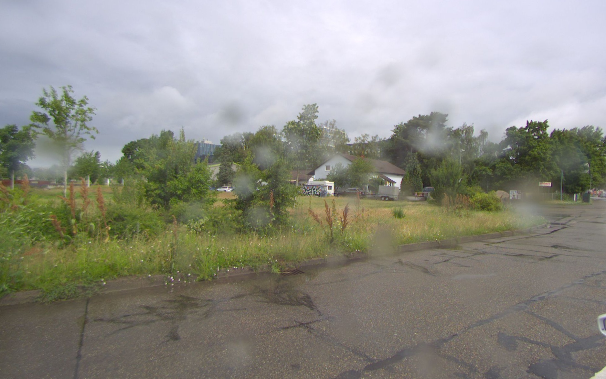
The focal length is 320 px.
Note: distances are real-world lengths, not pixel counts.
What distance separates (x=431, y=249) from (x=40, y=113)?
1792cm

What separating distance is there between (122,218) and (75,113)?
12.3m

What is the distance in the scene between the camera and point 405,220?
1132 centimetres

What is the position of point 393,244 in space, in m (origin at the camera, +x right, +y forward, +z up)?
(2.40, 8.44, -1.41)

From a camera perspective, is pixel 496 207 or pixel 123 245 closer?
pixel 123 245

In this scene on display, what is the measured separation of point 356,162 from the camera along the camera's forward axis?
5303 centimetres

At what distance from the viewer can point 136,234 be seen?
6.59 m

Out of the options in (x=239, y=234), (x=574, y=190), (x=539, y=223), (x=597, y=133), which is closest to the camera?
(x=239, y=234)

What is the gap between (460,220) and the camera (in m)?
11.4

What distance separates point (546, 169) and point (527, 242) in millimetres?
40662

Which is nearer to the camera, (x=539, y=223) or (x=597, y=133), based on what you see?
(x=539, y=223)

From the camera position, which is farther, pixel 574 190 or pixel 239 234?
pixel 574 190

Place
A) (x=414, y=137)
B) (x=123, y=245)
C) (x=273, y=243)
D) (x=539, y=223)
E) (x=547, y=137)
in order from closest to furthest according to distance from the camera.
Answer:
(x=123, y=245) → (x=273, y=243) → (x=539, y=223) → (x=547, y=137) → (x=414, y=137)

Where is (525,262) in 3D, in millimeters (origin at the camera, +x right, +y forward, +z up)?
(4801, 6845, -1517)

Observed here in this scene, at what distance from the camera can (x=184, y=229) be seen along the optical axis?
6.45 meters

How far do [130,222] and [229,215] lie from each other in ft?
7.77

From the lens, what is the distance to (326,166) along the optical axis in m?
61.8

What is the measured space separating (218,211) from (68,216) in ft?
10.3

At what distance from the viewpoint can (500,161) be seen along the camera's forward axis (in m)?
38.4

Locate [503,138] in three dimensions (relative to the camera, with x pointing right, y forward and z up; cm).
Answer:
(2517, 3984, 612)

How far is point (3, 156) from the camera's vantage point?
2527cm

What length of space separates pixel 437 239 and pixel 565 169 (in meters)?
45.6

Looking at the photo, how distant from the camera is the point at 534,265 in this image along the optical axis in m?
6.55
